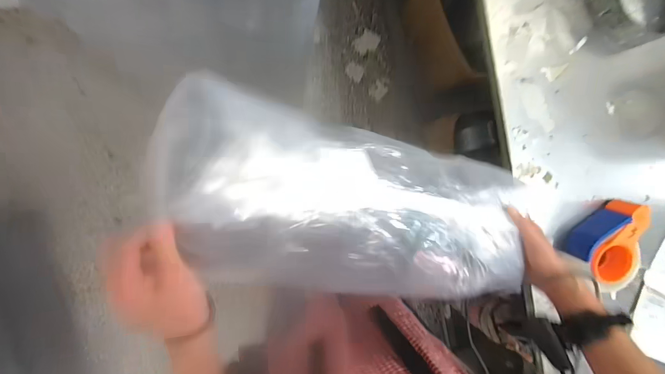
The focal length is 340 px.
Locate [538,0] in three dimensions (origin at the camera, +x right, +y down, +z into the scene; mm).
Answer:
(379, -344, 626)

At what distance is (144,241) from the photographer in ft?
0.932

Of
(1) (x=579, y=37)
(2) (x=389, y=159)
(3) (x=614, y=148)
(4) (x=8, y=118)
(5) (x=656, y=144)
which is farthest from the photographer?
(4) (x=8, y=118)

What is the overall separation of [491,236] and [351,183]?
207 millimetres

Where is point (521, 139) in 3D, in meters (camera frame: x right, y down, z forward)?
(0.361, -0.091, 0.649)

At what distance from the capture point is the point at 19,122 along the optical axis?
1194 mm

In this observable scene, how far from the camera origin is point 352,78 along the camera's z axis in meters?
1.251

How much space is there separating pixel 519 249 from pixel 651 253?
0.482 m

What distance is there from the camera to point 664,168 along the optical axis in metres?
0.804

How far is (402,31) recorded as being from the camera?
1.243 meters

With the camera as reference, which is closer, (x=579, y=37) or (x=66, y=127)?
(x=579, y=37)

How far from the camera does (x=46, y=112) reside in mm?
1245

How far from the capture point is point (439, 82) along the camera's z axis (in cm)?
119.1

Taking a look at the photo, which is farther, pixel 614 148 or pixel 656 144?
pixel 614 148

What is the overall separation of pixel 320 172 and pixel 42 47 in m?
1.366

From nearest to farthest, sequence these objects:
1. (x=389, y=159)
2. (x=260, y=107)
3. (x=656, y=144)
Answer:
(x=260, y=107)
(x=389, y=159)
(x=656, y=144)

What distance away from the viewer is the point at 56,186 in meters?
1.288

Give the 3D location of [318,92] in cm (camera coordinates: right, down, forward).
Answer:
(-5.2, -34.7, 124.1)

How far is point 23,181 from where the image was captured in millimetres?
1213

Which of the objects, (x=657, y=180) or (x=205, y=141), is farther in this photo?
(x=657, y=180)

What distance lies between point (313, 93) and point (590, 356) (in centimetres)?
105.7

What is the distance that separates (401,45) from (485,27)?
66.8 cm

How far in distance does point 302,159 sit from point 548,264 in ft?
1.145
